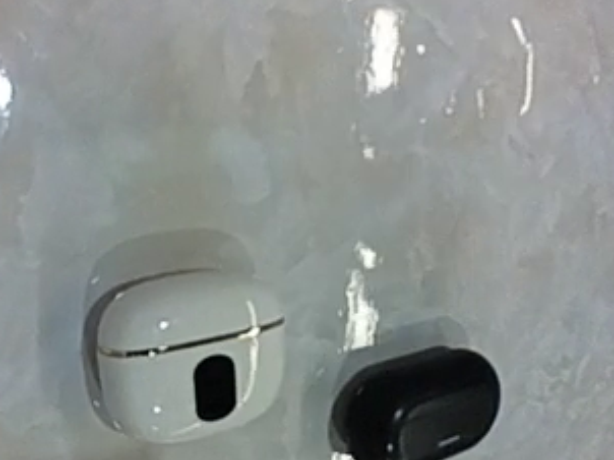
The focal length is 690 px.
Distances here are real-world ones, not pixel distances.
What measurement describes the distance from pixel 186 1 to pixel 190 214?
0.06 m

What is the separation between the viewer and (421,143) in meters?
0.24

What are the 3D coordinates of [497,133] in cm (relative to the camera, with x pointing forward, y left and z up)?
(26.4, -7.4, 3.9)

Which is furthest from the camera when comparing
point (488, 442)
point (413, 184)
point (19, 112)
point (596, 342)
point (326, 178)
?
point (596, 342)

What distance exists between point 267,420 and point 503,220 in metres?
0.12

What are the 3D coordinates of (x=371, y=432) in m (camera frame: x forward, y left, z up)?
(0.219, -0.021, -0.066)

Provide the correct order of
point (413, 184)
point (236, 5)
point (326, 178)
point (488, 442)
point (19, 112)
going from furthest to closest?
point (488, 442) → point (413, 184) → point (326, 178) → point (236, 5) → point (19, 112)

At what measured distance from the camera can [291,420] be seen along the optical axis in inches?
8.74

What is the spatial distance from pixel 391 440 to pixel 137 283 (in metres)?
0.10

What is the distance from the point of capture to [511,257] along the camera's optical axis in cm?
27.6

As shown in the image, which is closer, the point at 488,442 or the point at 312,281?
the point at 312,281

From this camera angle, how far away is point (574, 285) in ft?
1.00

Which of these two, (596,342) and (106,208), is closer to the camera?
(106,208)

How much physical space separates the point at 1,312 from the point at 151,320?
41mm

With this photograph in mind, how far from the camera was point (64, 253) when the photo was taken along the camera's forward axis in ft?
0.58

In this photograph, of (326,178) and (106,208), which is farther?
(326,178)

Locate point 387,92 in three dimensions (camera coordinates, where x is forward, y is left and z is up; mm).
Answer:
(232, -27, 47)

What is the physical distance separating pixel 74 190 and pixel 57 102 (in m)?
0.02

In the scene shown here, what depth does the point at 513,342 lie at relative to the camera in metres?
0.28

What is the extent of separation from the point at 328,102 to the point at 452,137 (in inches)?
2.22

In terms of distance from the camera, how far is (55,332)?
0.18 meters

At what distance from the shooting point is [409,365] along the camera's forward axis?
23.1 cm

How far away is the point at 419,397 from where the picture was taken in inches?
8.80
